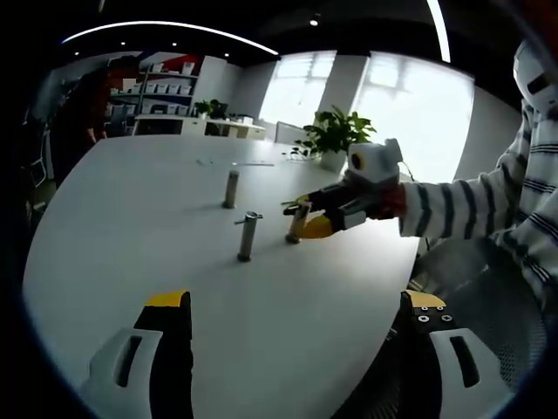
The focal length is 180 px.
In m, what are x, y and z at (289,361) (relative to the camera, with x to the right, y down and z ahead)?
(-0.003, 0.130, 0.125)

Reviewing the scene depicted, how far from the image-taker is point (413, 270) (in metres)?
0.348

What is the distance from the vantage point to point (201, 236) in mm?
236

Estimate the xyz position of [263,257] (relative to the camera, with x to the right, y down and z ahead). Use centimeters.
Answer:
(-3.8, 5.8, 24.2)

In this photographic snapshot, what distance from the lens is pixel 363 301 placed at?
0.214 m

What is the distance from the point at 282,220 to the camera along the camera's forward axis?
34.5 centimetres

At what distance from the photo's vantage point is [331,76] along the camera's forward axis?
2518 mm

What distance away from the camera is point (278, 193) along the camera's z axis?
0.455 metres

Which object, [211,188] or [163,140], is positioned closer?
[211,188]

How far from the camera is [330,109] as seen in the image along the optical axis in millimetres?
2666

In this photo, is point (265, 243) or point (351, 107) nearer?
point (265, 243)

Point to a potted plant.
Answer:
(336, 140)

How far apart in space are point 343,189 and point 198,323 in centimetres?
26.7

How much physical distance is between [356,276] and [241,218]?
20.8cm

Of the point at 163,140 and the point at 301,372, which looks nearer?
the point at 301,372

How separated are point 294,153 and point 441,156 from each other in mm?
2161

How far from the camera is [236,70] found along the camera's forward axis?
4.174 metres

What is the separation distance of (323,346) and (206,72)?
19.177 ft
